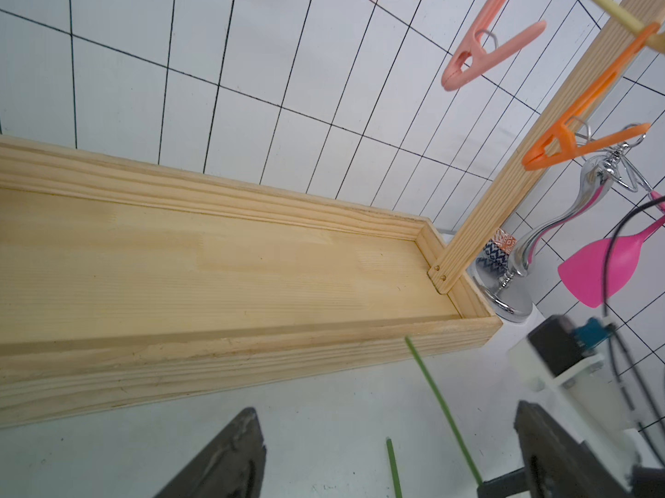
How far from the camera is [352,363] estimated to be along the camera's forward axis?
13.10 inches

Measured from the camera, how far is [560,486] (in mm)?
66

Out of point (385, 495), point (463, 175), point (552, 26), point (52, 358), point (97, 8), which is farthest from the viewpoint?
point (463, 175)

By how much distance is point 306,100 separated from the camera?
1.471ft

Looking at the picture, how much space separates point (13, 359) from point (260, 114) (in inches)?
13.50

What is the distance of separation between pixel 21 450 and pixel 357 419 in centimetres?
23.0

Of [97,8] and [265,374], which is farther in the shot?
[97,8]

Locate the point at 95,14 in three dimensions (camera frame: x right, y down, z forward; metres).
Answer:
(-0.214, -0.204, 0.319)

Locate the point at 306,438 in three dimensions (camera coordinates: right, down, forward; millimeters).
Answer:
(-20, 153, 278)

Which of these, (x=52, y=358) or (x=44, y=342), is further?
(x=44, y=342)

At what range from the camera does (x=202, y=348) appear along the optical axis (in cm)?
24.6

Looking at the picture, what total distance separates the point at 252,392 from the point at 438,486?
0.629 feet

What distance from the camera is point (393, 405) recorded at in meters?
0.327

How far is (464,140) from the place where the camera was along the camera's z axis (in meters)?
0.563

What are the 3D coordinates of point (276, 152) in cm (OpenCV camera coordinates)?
(-8.2, -13.8, 48.7)

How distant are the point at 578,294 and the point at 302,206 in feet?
1.420

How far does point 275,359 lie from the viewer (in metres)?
0.281

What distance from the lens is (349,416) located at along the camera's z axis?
30.4 cm

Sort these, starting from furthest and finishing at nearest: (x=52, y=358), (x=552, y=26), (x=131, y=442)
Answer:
(x=552, y=26)
(x=131, y=442)
(x=52, y=358)

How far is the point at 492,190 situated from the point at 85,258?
0.462m

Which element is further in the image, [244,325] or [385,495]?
[244,325]

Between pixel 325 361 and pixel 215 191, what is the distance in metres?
0.224

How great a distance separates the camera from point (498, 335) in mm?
480
